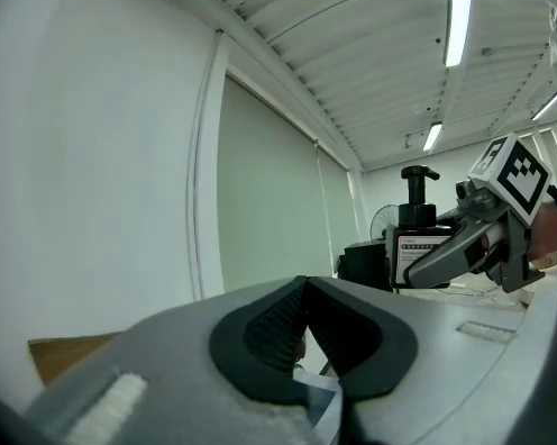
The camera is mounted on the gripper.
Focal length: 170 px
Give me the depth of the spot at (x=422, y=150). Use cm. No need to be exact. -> ~276 cm
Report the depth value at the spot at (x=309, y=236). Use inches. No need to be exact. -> ~70 in
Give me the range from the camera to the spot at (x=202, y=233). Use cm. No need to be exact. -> ~68 cm
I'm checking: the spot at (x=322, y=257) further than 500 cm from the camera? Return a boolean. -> False
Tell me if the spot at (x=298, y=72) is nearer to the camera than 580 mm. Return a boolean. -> False
